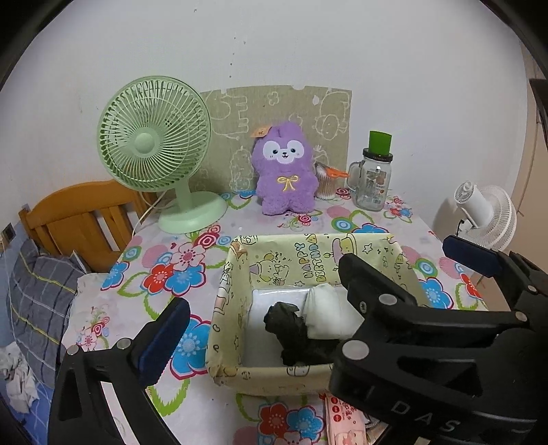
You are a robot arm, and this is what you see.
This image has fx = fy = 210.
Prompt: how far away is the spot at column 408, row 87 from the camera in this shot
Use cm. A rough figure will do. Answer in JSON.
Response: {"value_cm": 39}

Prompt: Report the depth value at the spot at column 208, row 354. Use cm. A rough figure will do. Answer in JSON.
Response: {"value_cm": 13}

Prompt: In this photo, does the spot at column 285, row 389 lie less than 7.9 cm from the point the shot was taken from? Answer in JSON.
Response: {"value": false}

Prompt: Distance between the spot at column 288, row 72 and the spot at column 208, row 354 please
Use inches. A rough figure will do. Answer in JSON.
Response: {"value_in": 22}

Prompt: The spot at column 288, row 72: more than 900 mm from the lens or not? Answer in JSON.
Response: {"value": false}

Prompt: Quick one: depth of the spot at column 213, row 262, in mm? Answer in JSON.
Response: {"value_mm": 348}

